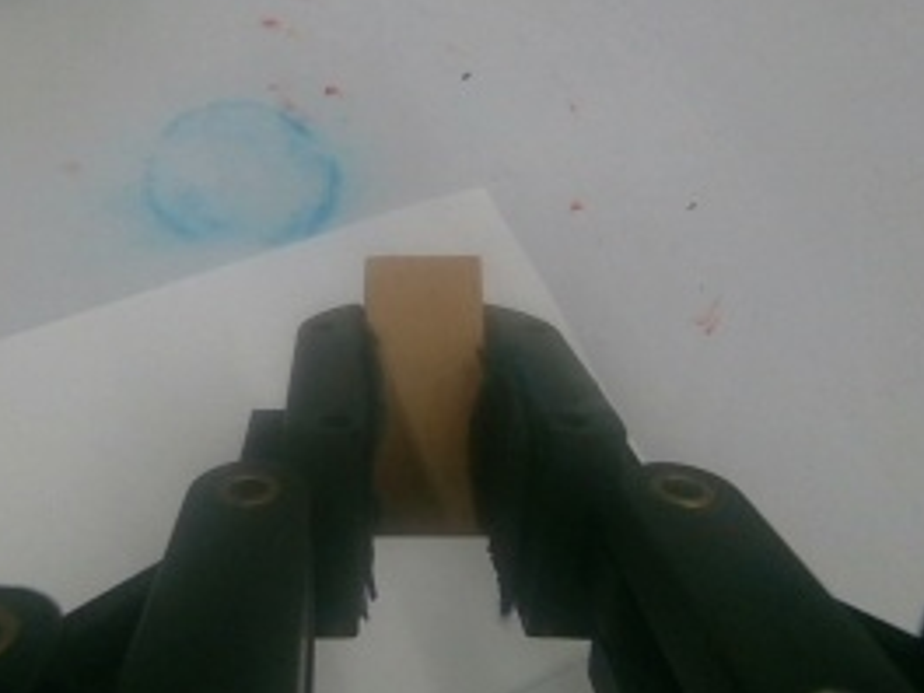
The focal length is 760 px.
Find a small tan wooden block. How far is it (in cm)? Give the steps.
Location: (425, 379)
Endpoints: (425, 257), (425, 533)
Size in pixels = 533 - 257 = 276 px
Real size ≈ 3.6 cm
Distance from the camera = focal length * real size / size in pixels = 760 * 3.6 / 276 = 9.9 cm
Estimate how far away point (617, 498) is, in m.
0.072
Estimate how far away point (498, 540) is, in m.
0.087
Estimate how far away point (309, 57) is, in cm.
20.8
